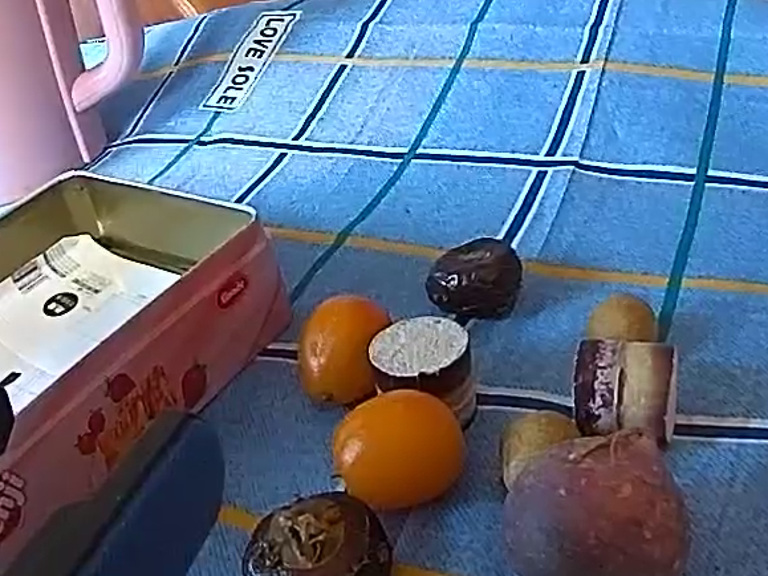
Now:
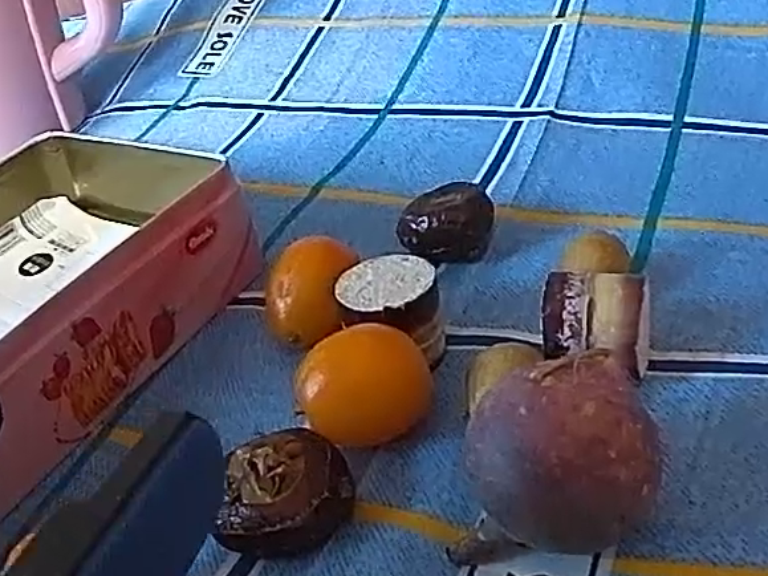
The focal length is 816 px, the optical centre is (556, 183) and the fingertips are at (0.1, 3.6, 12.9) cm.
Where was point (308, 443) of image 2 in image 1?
[347, 510]
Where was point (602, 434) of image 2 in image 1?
[638, 515]
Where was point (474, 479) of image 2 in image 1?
[511, 551]
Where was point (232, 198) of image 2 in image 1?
[263, 252]
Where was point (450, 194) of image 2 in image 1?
[479, 251]
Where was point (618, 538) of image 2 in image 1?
out of view
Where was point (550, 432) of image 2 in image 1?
[589, 513]
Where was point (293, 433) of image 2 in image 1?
[331, 498]
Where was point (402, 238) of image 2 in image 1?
[431, 295]
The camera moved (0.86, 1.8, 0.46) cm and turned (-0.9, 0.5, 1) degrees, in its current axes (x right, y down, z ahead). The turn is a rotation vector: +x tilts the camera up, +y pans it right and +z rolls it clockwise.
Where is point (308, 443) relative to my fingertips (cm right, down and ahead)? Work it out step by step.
In image 1: (347, 510)
Lens distortion: too large to triangulate
Estimated depth ≈ 20.7 cm
Right of the camera ≈ -6.7 cm
Down from the camera ≈ 7.1 cm
Offset = (right, down, depth) - fingertips = (-6.7, 7.1, 20.7) - (0.1, 3.6, 12.9) = (-6.8, 3.5, 7.8) cm
Would closing now pinch that exact spot? no
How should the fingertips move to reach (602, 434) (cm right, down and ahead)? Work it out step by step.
In image 1: (638, 515)
Lens distortion: too large to triangulate
Estimated depth ≈ 17.4 cm
Right of the camera = (x - centre x) * depth / focal length = (602 - 556) * 17.4 / 816 = 1.0 cm
Down from the camera = (y - centre y) * depth / focal length = (434 - 183) * 17.4 / 816 = 5.4 cm
Offset = (right, down, depth) - fingertips = (1.0, 5.4, 17.4) - (0.1, 3.6, 12.9) = (0.9, 1.8, 4.5) cm
Would closing now pinch that exact spot? no
